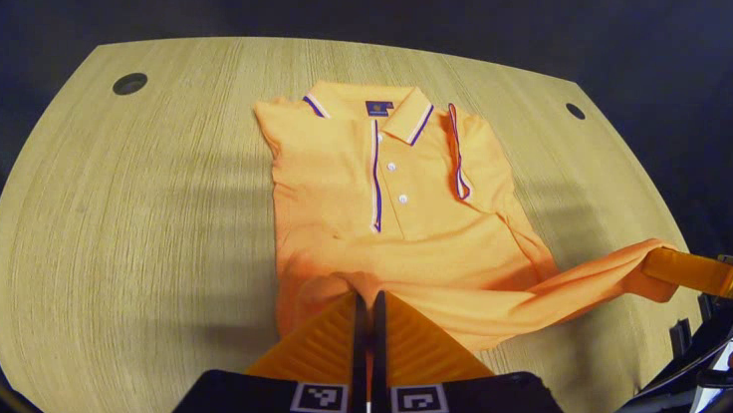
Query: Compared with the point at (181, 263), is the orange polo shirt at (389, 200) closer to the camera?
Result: nope
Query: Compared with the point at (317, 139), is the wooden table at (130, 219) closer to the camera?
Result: yep
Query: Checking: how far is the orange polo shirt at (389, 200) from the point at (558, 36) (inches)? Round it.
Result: Close to 22 inches.
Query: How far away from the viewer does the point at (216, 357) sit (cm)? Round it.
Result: About 21 centimetres.
